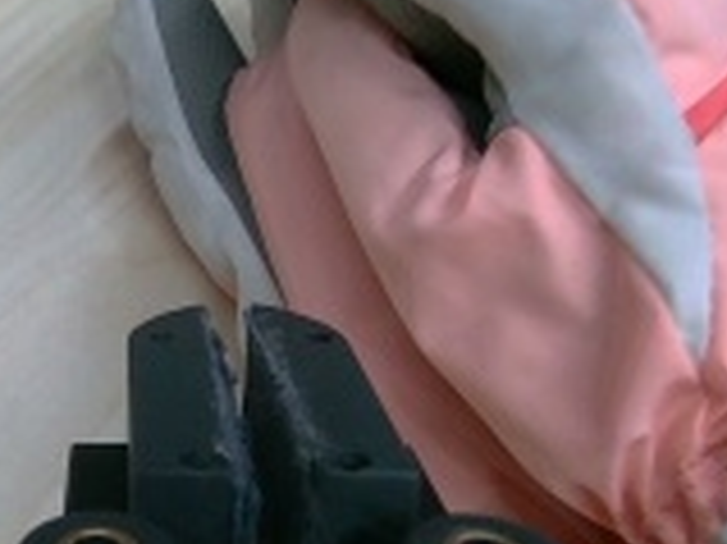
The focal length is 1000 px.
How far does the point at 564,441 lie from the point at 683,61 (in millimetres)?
52

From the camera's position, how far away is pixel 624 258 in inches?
5.45

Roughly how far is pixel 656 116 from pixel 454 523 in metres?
0.067

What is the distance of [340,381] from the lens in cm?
9.1

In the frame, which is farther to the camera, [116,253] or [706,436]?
[116,253]

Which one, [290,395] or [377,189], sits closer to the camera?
[290,395]

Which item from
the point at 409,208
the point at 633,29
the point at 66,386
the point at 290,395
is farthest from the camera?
the point at 66,386

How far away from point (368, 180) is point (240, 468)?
0.080 metres

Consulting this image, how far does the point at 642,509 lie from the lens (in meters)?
0.143

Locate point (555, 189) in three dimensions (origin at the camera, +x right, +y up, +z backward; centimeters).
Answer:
(2.3, 1.0, -13.3)

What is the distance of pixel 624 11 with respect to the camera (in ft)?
0.418

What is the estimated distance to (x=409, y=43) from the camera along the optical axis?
0.168 m

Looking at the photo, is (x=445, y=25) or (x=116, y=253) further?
(x=116, y=253)

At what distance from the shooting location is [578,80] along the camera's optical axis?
13.0cm

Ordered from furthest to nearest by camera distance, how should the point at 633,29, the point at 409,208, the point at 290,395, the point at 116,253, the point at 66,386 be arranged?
the point at 116,253 → the point at 66,386 → the point at 409,208 → the point at 633,29 → the point at 290,395

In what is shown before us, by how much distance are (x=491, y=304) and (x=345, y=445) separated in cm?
6.6

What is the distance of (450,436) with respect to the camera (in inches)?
6.45

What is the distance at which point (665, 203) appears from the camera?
12.8cm

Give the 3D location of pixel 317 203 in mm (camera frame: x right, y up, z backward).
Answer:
(-9, 12, -176)

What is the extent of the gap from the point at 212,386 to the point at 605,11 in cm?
6.9

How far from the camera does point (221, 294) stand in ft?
0.665

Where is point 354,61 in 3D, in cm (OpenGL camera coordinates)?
(-0.2, 3.4, -16.6)

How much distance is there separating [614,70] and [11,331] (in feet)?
0.375
